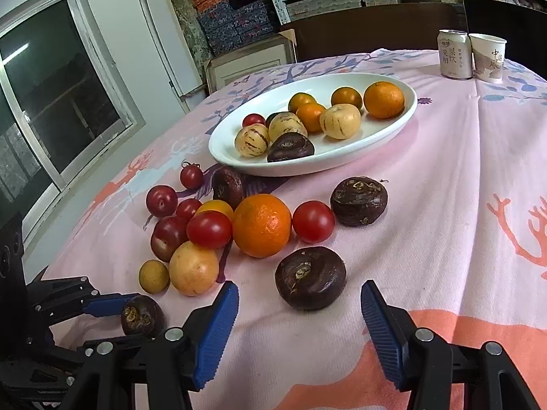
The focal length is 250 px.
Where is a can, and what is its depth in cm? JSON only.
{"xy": [454, 45], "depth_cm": 28.9}
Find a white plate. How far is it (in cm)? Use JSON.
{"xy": [332, 154], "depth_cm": 19.2}
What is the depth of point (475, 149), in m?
0.19
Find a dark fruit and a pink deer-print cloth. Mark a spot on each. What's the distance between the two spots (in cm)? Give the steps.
Dark fruit: pixel (311, 278), depth ≈ 13.8 cm
Pink deer-print cloth: pixel (498, 237), depth ≈ 13.0 cm
Difference in the image plane ≈ 12.7 cm
Depth difference = 13.8 - 13.0 = 0.8 cm
Straight-line distance = sqrt(difference in the image plane^2 + depth difference^2) = sqrt(12.7^2 + 0.8^2) = 12.7 cm
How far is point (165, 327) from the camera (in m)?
0.16
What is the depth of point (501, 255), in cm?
12.1
